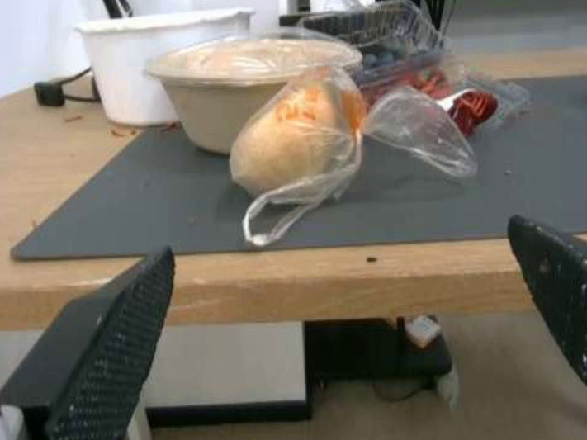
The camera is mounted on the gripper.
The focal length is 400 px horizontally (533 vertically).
Input: Is the gap between the camera and pixel (374, 339) smaller than 900mm? Write 1 for yes and 0 for no.
Output: 0
Input: Tell me how far into the scene pixel (300, 277) sits, measured from the camera.
Output: 228mm
Input: How much distance separates the camera from pixel (129, 219)?
Output: 298mm
Input: Of pixel (504, 358) and pixel (264, 239), which is a longer way from the camera?
Output: pixel (504, 358)
Input: I need the actual distance from pixel (504, 358) to pixel (264, 239), not the on-screen one.
Output: 1292mm
Input: Camera-to-pixel (47, 26) range?
Output: 830mm
